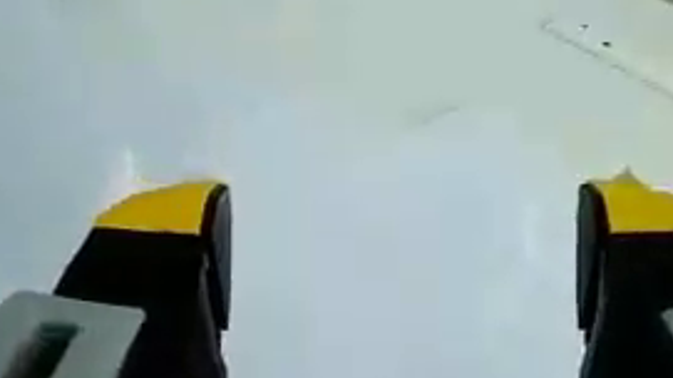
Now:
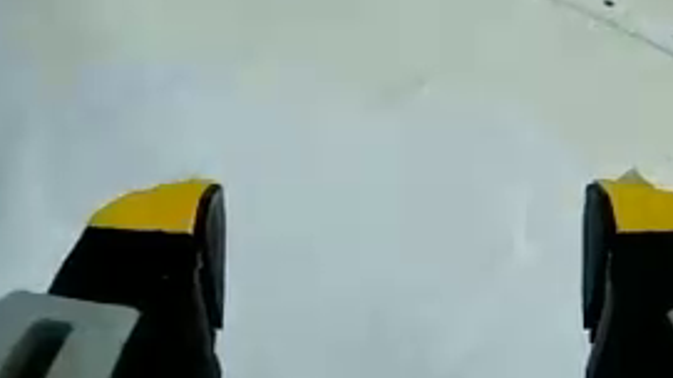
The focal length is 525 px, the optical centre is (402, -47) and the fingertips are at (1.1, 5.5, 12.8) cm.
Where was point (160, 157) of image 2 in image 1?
[180, 166]
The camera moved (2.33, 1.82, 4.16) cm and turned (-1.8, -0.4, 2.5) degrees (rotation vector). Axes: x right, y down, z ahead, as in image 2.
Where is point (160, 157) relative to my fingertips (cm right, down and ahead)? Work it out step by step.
Match in image 1: (180, 166)
Lens distortion: too large to triangulate
Depth by eye ≈ 22.0 cm
Right of the camera ≈ -11.7 cm
Down from the camera ≈ 9.9 cm
Offset = (right, down, depth) − fingertips = (-11.7, 9.9, 22.0) − (1.1, 5.5, 12.8) = (-12.8, 4.4, 9.2) cm
Between the fingers? no
